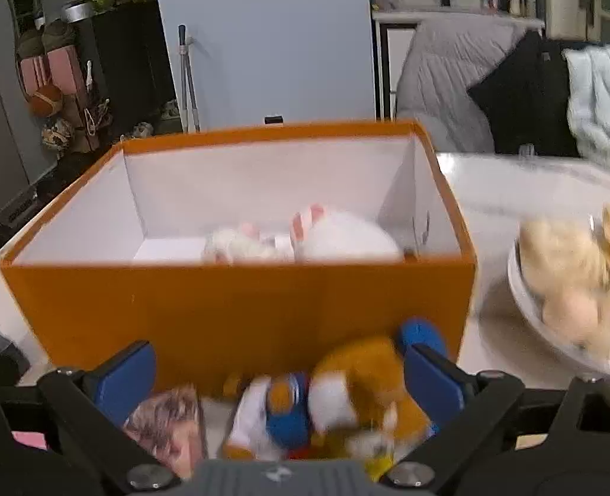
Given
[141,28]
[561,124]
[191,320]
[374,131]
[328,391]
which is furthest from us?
[141,28]

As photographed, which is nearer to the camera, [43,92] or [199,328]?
[199,328]

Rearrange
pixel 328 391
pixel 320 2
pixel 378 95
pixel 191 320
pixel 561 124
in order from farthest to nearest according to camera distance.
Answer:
pixel 378 95 → pixel 320 2 → pixel 561 124 → pixel 191 320 → pixel 328 391

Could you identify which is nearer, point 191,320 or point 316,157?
point 191,320

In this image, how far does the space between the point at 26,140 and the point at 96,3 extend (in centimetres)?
112.4

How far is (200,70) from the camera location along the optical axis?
184.7 cm

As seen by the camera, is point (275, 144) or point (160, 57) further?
point (160, 57)

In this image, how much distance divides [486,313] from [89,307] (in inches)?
11.62

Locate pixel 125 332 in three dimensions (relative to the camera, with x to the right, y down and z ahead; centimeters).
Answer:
(-11.1, 5.3, 25.8)

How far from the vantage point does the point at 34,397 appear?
0.261 ft

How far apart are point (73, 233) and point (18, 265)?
10.1 centimetres

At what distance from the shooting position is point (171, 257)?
438 mm

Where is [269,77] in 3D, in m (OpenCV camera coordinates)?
(-0.152, -0.743, 1.848)

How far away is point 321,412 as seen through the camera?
20.6cm

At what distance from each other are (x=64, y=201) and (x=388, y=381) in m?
0.29

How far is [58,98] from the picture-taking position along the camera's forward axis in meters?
2.32

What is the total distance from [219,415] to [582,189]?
1.633 feet

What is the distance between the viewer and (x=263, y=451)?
0.22m

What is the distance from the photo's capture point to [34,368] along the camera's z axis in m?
0.32

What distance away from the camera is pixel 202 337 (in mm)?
253

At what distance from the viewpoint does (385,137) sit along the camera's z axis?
393mm

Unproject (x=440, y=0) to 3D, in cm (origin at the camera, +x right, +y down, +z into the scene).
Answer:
(72.2, -128.5, 199.0)

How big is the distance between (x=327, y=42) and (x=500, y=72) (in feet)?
3.71
